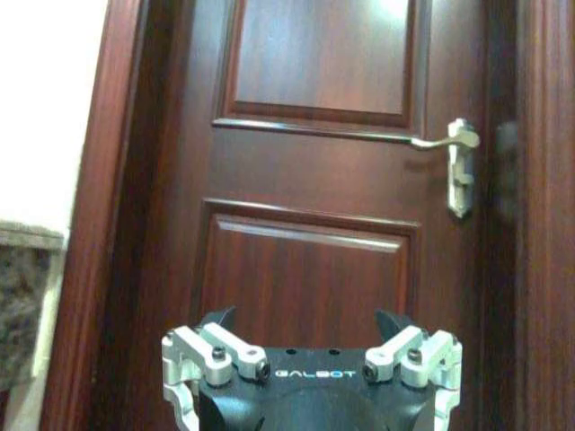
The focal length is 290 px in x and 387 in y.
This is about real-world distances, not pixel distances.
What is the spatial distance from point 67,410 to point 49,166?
322mm

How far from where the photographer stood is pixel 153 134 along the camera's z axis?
603 mm

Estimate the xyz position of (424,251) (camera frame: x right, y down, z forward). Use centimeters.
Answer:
(25.0, 4.4, 54.6)

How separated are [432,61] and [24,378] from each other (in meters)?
0.86

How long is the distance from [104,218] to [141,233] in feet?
0.27

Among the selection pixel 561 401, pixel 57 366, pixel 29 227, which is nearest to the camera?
pixel 561 401

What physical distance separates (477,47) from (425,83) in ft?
0.38

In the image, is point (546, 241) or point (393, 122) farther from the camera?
point (393, 122)

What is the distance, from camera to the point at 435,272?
0.54 meters

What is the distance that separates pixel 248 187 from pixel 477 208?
1.449 ft

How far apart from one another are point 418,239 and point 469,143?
6.11 inches

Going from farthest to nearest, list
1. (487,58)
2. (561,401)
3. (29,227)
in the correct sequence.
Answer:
(487,58), (29,227), (561,401)

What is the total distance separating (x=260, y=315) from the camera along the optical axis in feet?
1.86

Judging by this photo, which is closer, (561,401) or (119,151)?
(561,401)

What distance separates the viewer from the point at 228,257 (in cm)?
58.6

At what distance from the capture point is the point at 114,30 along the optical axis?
0.56 meters

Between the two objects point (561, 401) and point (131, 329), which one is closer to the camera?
point (561, 401)

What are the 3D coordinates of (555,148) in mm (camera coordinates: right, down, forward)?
(397, -81, 433)

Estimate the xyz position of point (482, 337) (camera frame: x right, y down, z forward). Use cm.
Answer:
(33.3, 15.2, 50.2)

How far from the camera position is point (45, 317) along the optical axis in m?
0.50

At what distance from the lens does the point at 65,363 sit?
48.1 cm

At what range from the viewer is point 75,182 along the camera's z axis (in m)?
0.52

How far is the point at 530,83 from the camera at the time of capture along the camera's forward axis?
458 mm
